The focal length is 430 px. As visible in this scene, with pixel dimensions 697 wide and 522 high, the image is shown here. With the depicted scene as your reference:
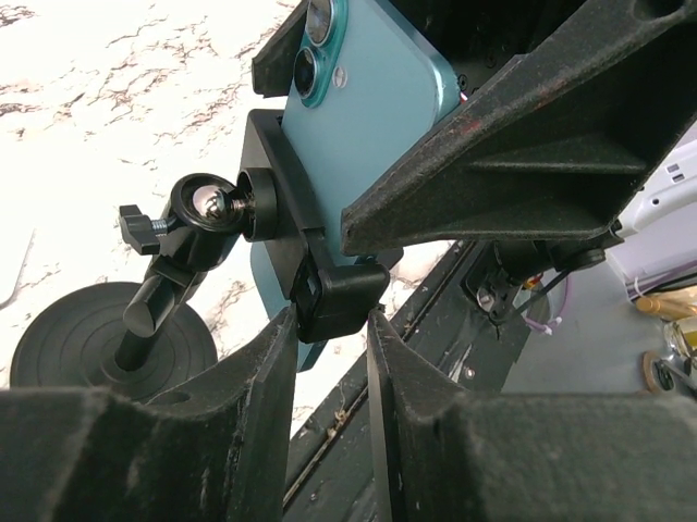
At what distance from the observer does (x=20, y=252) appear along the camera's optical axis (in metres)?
0.26

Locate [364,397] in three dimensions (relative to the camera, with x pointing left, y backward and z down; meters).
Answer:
(-0.011, -0.369, 0.114)

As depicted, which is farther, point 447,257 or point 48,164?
point 447,257

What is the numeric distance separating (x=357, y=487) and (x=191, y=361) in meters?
0.16

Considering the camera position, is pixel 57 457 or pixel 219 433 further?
pixel 219 433

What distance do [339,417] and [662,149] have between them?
302 mm

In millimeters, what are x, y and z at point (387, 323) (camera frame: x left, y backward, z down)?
(-11, -129, 17)

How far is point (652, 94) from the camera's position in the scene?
0.10 metres

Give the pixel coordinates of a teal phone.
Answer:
(365, 103)

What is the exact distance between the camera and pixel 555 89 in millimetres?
85

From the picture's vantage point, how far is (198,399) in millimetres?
74

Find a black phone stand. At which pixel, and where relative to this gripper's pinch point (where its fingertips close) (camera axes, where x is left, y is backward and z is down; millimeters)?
(278, 190), offset (18, 5, -44)

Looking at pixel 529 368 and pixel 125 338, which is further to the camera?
pixel 529 368

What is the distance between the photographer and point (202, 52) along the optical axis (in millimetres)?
408

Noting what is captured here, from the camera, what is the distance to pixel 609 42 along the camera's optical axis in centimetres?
8.0

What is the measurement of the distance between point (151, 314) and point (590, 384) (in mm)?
587

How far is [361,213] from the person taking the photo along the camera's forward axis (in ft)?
0.33

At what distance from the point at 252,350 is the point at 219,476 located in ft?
0.14

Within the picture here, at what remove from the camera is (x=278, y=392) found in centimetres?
10.7
